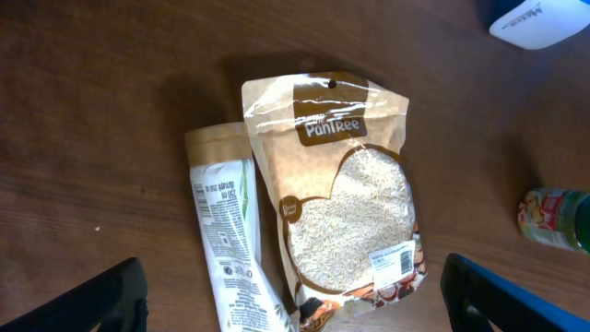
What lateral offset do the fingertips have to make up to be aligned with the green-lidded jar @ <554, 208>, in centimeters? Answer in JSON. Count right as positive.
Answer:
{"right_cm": 28.6}
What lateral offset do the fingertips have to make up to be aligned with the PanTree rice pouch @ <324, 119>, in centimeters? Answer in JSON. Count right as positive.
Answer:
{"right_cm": 2.7}
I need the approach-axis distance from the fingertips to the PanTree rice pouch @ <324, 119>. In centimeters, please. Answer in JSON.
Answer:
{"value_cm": 19.3}
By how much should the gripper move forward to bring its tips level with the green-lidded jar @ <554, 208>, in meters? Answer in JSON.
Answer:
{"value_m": 0.203}
